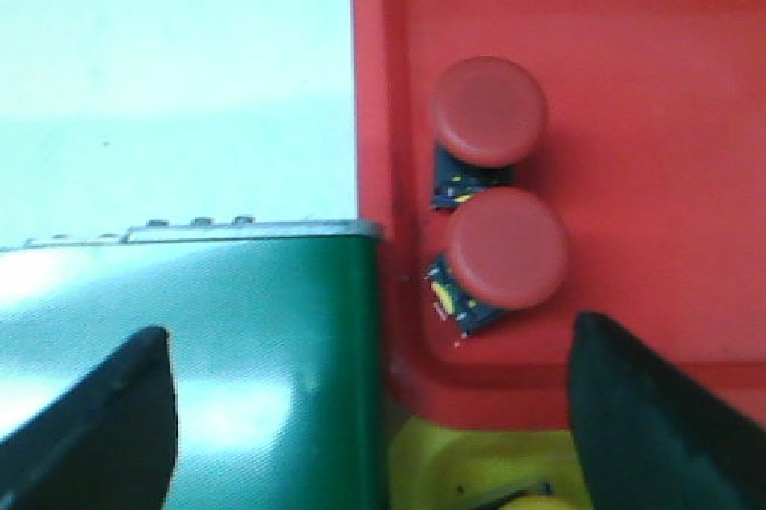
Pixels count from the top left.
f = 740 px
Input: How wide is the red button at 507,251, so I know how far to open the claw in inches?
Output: About 1.4 inches
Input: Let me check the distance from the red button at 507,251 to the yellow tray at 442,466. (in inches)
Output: About 3.4 inches
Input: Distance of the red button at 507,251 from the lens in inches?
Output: About 8.9 inches
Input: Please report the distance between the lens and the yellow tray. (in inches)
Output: About 10.2 inches
